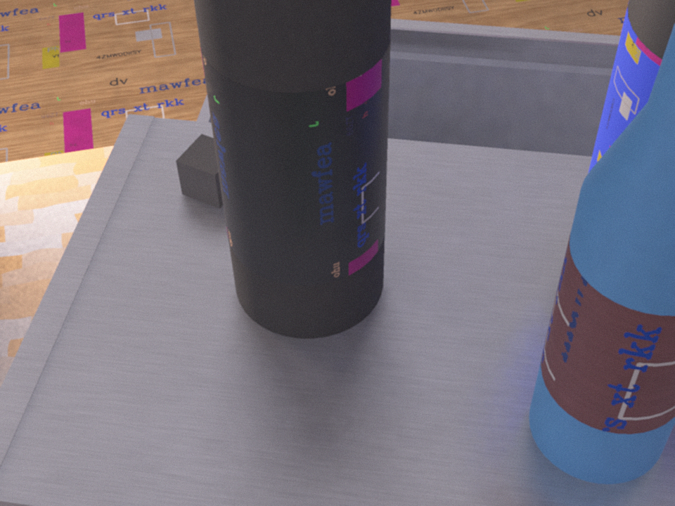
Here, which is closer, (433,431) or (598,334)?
(598,334)

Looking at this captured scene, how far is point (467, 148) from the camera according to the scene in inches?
22.19

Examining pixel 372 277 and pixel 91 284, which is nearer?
pixel 372 277

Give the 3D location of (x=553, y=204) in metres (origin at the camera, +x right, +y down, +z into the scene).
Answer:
(0.118, -0.027, 0.532)

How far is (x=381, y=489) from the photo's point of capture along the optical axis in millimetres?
416

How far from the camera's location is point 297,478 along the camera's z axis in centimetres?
42.0

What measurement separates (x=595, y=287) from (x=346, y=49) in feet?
0.405

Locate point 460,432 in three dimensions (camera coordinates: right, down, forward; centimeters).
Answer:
(5.5, 8.0, 43.5)

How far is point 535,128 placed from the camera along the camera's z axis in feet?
2.340

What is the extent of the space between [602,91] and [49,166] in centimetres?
69.9

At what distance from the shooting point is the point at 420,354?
0.464 meters

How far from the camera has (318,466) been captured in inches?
16.71

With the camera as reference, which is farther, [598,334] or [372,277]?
[372,277]

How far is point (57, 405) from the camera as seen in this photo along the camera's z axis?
0.448m

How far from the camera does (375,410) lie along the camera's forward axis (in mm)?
444

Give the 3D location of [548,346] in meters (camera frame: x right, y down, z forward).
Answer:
(0.085, 0.038, 0.394)

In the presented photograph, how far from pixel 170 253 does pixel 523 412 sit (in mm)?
200

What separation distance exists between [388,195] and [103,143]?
65.13 inches

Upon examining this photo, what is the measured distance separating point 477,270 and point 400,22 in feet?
0.822

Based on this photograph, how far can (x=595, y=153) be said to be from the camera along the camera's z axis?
0.436 m

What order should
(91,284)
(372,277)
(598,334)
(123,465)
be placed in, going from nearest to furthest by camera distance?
(598,334) < (123,465) < (372,277) < (91,284)

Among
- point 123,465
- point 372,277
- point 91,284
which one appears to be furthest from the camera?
point 91,284
